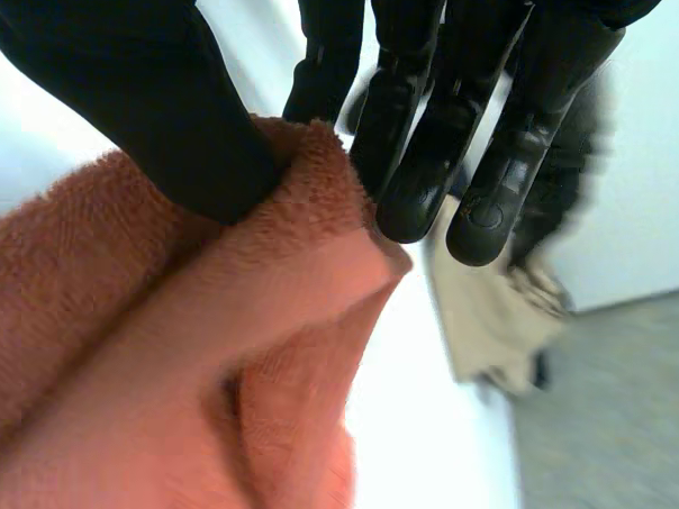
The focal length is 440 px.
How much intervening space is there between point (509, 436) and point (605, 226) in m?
0.388

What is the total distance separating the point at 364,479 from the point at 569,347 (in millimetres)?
647

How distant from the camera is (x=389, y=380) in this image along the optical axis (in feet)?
1.325

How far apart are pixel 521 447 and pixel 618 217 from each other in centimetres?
41.6

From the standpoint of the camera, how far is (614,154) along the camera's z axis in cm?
68.2

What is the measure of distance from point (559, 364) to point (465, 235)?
81.2 cm

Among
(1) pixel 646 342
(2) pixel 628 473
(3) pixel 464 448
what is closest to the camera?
(3) pixel 464 448

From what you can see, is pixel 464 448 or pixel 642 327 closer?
pixel 464 448

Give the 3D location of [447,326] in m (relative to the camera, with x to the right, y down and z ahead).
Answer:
(0.139, 0.092, 0.567)

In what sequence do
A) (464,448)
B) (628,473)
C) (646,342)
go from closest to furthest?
(464,448) → (628,473) → (646,342)

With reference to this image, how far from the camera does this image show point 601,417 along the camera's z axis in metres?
0.702

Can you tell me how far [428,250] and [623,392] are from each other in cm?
42.0

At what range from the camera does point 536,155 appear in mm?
116

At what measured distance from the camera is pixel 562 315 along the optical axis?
0.667m

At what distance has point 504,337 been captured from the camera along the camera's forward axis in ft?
1.943

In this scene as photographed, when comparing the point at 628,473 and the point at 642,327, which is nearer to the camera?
the point at 628,473

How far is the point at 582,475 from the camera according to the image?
0.656 meters

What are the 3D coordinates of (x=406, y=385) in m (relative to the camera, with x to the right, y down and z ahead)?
(0.065, 0.128, 0.431)

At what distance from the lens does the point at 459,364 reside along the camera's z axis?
555 mm

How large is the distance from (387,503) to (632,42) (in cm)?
66.0

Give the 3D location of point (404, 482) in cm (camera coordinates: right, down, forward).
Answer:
(5.4, 19.2, 37.0)

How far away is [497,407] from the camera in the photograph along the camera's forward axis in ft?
2.349

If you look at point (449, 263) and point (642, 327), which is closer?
point (449, 263)
